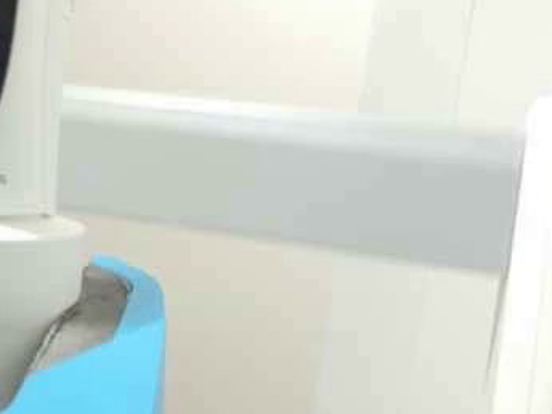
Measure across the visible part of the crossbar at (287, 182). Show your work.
Actual size ≈ 5.0 cm
Opposite edges: (281, 241), (295, 112)
Size in pixels = sqrt((295 - 281)^2 + (241 - 112)^2) = 130 px
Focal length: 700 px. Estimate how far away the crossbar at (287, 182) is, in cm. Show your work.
Distance from the camera = focal length * actual size / size in pixels = 700 * 5.0 / 130 = 26.9 cm
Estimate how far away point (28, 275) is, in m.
0.105
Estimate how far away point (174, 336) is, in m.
1.127
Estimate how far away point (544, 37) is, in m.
0.318
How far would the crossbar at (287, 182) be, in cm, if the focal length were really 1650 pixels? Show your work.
Distance from the camera = focal length * actual size / size in pixels = 1650 * 5.0 / 130 = 63.5 cm
